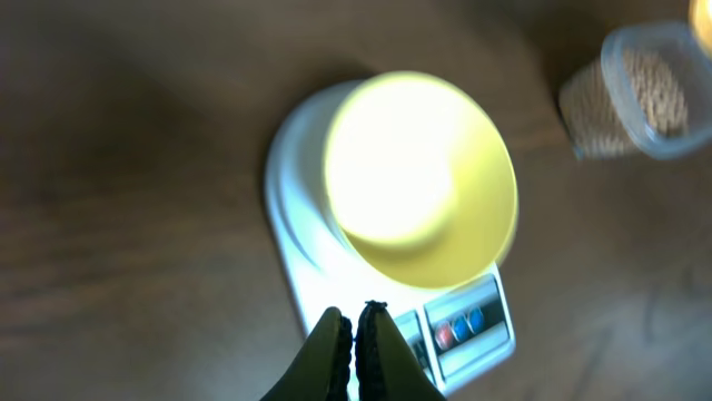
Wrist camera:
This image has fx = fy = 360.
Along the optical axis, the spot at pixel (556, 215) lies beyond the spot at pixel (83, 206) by 5.5 in.
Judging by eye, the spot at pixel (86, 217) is 7.9 in from the camera.
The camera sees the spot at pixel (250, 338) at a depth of 8.7 in.
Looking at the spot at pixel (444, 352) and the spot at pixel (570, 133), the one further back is the spot at pixel (570, 133).
